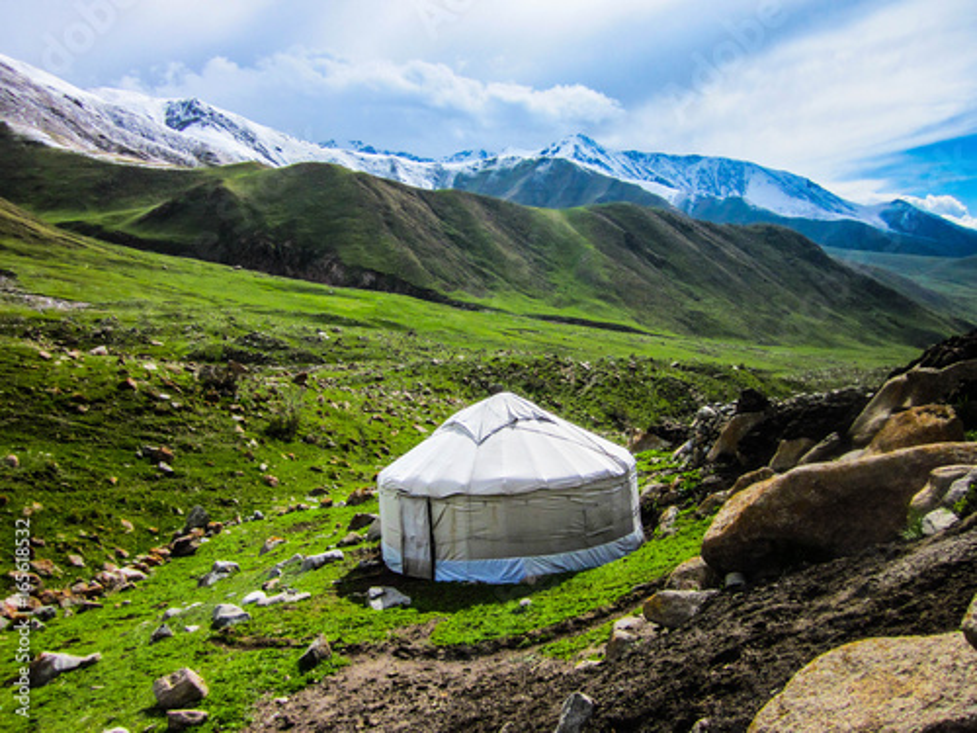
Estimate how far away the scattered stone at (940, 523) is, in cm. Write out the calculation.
Edge pixels: (921, 533), (954, 513)
Physical size ≈ 38.9 cm
Size in the image = √((954 − 921)² + (533 − 513)²) = 39 px
Focal length ≈ 590 px
Distance from the camera = focal length × physical size / size in the image = 590 × 38.9 / 39 = 588.5 cm
